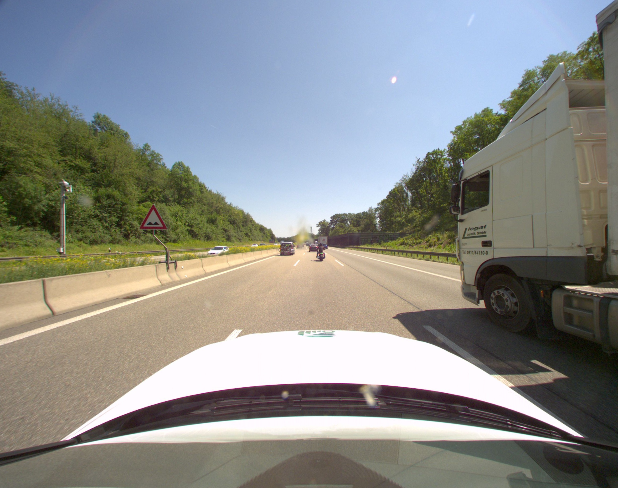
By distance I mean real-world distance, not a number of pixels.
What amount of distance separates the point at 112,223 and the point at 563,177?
51.1m

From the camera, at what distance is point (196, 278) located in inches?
435

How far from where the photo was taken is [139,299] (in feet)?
21.9

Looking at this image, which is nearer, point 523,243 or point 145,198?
point 523,243

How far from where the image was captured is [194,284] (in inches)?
363

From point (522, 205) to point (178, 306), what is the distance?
24.0 feet

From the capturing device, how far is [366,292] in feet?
24.1

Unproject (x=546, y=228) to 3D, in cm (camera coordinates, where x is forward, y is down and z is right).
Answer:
(322, -19, 324)

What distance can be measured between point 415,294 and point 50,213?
4648 centimetres

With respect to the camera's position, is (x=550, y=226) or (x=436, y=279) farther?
(x=436, y=279)

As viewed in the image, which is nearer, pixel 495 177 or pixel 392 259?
pixel 495 177

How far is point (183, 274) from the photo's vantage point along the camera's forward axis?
1034cm

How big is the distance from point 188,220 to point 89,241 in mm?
29000

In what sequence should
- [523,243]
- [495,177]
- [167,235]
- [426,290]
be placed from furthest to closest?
[167,235] > [426,290] > [495,177] > [523,243]

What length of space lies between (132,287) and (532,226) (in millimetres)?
9950

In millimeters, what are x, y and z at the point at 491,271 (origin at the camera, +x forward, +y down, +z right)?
(4256, 521, 3288)

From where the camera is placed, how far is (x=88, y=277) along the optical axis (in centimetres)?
607

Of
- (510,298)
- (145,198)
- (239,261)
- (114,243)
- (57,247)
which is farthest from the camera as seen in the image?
(145,198)

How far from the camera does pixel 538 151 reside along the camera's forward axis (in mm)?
3337

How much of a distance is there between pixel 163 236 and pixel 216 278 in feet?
158

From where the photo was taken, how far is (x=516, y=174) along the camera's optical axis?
12.2ft

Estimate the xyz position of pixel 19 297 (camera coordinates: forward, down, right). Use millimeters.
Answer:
(4625, 1092, -5879)

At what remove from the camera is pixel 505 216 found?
392cm
